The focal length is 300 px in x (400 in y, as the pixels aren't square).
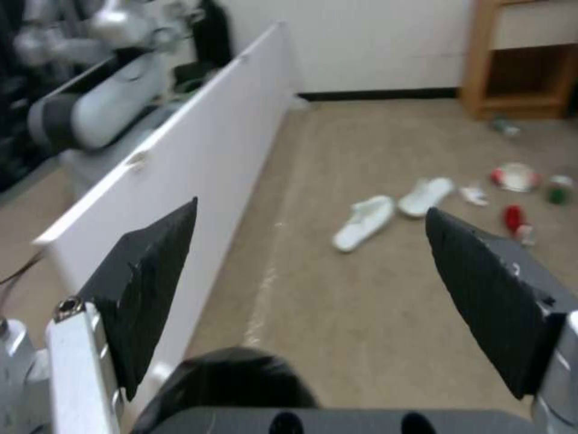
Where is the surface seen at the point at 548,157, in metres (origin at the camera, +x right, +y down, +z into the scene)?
(1.118, -0.191, 1.257)

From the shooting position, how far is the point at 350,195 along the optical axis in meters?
1.213

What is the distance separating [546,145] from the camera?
132.7 centimetres

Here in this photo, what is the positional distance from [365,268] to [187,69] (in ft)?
4.554

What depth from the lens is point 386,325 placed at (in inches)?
30.88

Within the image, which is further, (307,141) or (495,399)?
(307,141)

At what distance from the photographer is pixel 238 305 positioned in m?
0.889

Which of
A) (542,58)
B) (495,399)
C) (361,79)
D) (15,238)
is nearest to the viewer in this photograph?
(495,399)

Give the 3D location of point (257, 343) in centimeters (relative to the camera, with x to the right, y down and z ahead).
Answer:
(-8.8, 25.9, 79.0)

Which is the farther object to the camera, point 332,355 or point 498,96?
point 498,96

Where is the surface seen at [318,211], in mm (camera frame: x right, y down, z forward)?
(112, -12, 1159)

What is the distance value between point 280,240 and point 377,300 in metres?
0.385

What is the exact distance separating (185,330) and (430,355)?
620mm

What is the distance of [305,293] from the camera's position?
2.915 ft

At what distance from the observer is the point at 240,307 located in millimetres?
881

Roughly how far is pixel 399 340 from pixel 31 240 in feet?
5.043

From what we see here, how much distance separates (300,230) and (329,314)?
324 mm

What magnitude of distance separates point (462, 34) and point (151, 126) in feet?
5.714

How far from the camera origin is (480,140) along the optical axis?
4.676 feet

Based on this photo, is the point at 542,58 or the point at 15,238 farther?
the point at 542,58

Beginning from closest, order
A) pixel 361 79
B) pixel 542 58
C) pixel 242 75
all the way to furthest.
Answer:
pixel 242 75 < pixel 542 58 < pixel 361 79

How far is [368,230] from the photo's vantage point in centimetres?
101.4

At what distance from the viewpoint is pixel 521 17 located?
135.5cm
